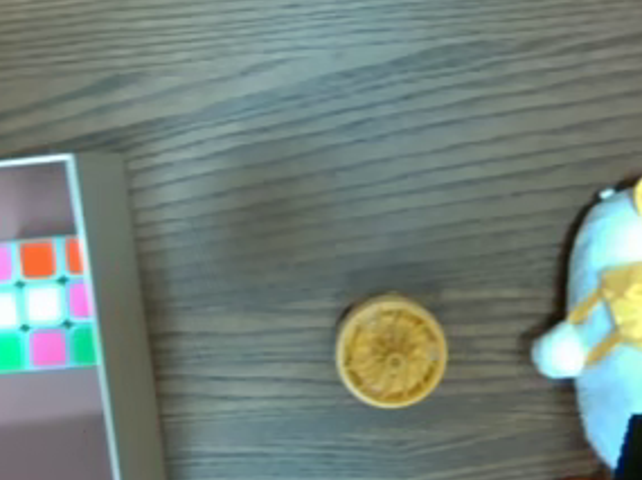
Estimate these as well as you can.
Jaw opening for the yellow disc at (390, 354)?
52mm.
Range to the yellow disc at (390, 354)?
336mm.
